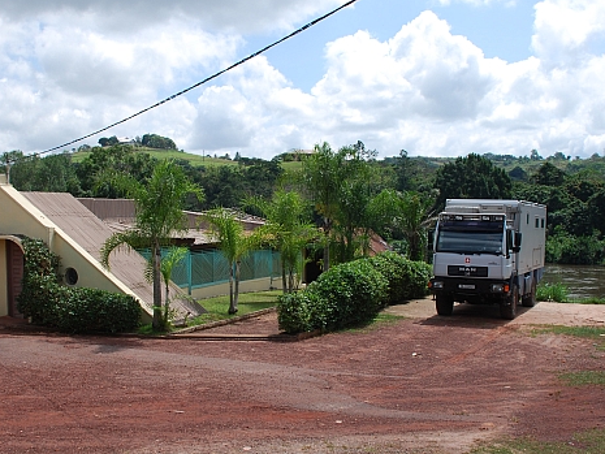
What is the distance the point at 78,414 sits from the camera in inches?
395

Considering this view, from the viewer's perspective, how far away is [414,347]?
53.7ft

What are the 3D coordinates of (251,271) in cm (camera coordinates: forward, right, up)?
(2878, -194, -170)

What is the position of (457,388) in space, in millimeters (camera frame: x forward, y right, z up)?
(12198, 2491, -2602)

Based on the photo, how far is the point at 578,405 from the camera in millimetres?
10697

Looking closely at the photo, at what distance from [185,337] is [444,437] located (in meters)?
9.82

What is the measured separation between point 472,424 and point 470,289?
1115cm

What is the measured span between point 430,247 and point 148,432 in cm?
2172

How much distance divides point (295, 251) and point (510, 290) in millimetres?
6735

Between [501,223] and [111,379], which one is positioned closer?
[111,379]

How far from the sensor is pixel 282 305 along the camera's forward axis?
17.8 metres

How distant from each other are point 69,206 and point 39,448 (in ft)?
50.3

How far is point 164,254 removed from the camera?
2189 centimetres

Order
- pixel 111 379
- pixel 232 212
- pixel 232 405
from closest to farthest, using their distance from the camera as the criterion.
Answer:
pixel 232 405 → pixel 111 379 → pixel 232 212

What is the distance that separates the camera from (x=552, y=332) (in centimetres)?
1848

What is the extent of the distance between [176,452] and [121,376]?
498 cm

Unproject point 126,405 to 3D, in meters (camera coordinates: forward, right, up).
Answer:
(10.59, -2.50, -2.54)

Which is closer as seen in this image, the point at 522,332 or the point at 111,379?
the point at 111,379

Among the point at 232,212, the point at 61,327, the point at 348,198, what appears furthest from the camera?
the point at 348,198

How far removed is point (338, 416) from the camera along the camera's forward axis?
10.1 meters

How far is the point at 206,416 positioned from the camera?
9917 millimetres

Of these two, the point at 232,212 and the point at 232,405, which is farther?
the point at 232,212

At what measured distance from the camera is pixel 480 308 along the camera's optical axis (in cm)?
2350
